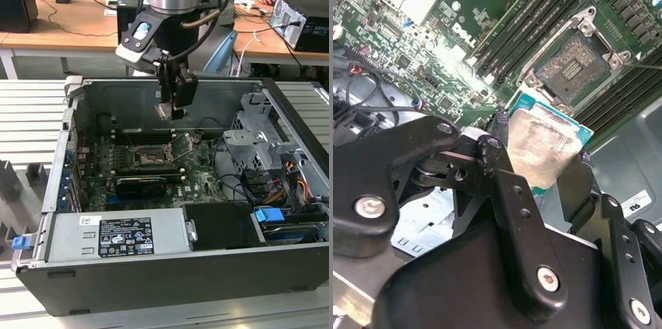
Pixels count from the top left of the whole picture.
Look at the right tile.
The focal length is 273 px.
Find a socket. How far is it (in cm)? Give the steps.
Pixel: (571, 66)
Endpoints: (553, 92), (602, 44)
Span in the image = sqrt((602 - 553)^2 + (92 - 44)^2) = 69 px
Physical span ≈ 6.6 cm
Distance from the camera = focal length * physical span / span in the image = 273 * 6.6 / 69 = 26.1 cm
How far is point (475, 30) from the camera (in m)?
0.26
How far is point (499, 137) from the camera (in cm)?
12.6
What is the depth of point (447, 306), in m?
0.05
